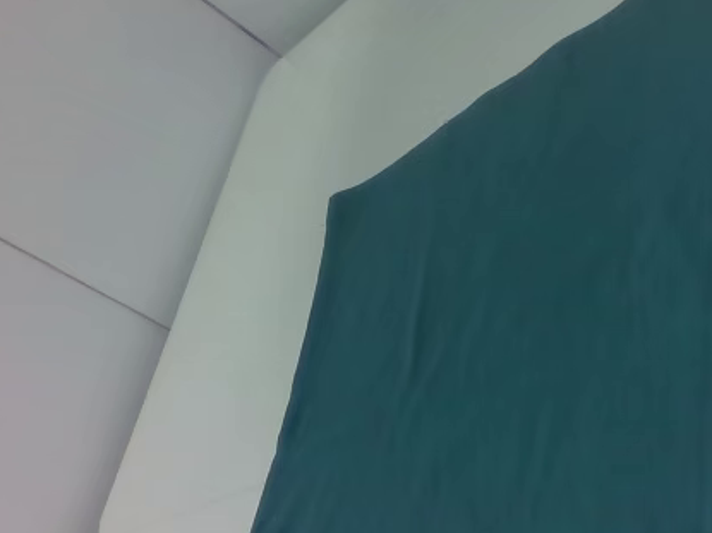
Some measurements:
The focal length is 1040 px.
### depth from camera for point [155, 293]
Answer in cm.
105.9 cm

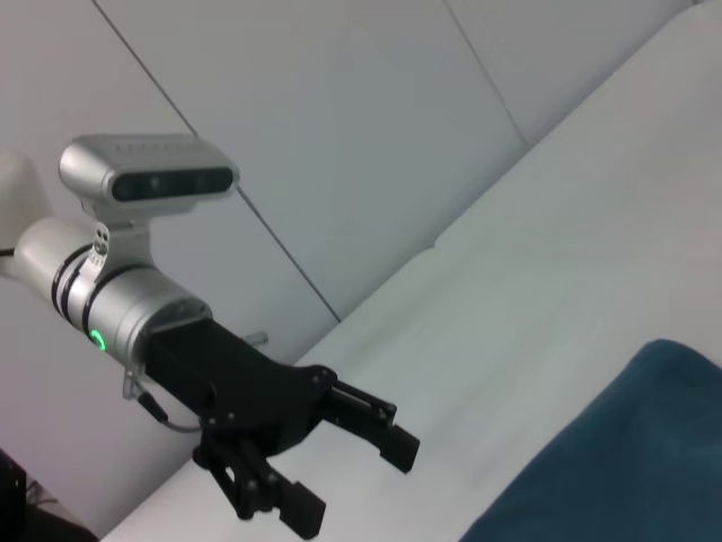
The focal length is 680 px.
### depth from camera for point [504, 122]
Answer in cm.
97.9 cm

